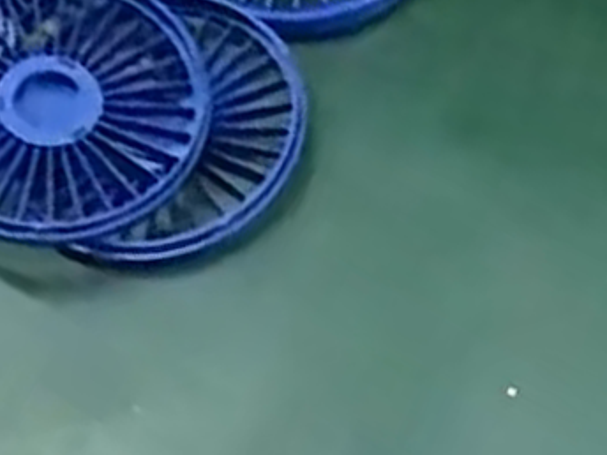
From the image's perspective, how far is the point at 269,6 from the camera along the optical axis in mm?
420

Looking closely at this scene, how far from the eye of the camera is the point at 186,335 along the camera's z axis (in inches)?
15.03

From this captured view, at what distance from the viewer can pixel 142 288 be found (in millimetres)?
392

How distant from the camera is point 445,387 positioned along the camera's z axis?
1.176 feet

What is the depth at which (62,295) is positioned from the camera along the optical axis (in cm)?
39.6

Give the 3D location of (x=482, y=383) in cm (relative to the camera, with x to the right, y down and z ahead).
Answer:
(4.8, 4.2, 35.8)

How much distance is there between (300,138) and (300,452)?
0.308 feet

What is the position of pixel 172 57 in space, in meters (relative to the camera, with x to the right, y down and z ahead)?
(-0.039, -0.051, 0.414)

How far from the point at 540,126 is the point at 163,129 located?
0.362ft

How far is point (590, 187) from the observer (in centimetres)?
38.4

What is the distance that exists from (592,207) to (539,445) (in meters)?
0.07

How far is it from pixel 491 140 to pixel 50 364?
5.54 inches

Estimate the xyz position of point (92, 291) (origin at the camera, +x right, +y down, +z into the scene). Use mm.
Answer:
(-60, 18, 393)

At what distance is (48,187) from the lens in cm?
39.1

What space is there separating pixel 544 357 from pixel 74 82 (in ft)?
0.51

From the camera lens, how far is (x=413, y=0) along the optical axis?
428 millimetres

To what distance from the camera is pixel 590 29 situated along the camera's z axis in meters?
0.42
